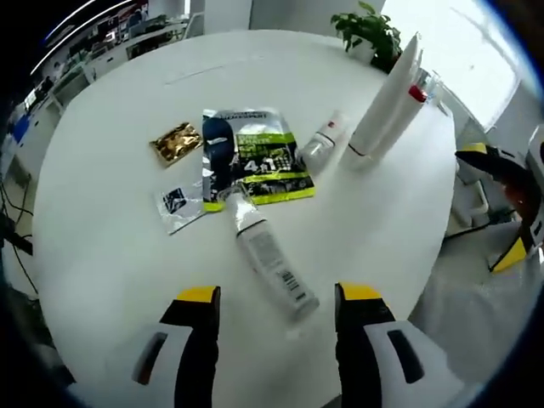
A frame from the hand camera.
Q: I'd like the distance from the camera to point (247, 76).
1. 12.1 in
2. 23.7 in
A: 1
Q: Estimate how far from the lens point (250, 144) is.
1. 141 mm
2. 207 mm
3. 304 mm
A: 2
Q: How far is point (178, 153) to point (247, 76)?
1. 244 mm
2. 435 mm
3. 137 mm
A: 1
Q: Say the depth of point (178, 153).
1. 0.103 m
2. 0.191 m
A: 2
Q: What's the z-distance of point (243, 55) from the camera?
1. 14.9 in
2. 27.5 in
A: 1
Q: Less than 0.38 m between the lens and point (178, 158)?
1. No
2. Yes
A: 2
